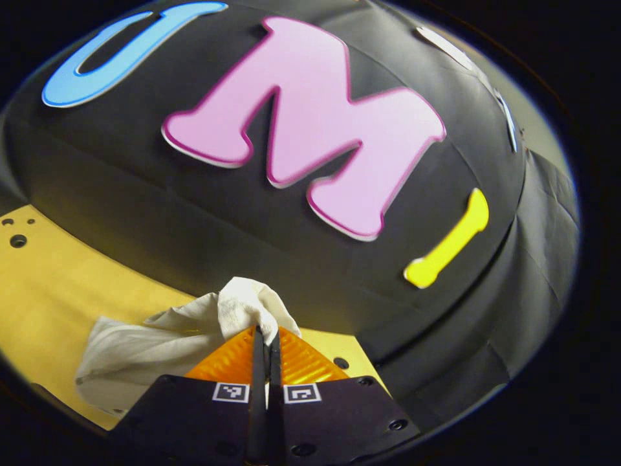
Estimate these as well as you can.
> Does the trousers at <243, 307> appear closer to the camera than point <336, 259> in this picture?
yes
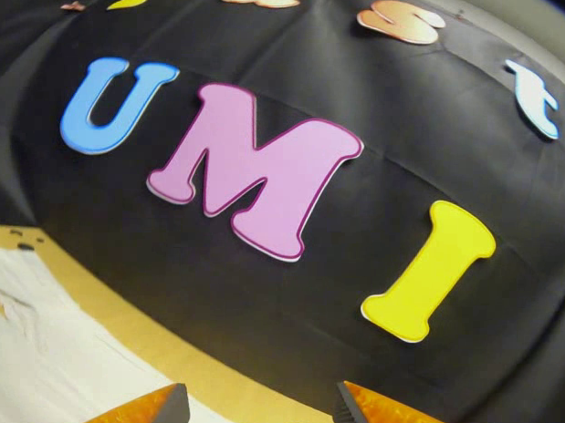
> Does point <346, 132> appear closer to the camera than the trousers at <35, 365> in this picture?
no
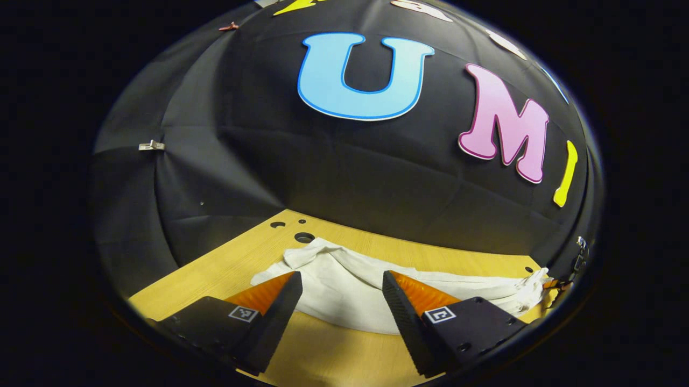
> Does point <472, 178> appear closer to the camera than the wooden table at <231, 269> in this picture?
no
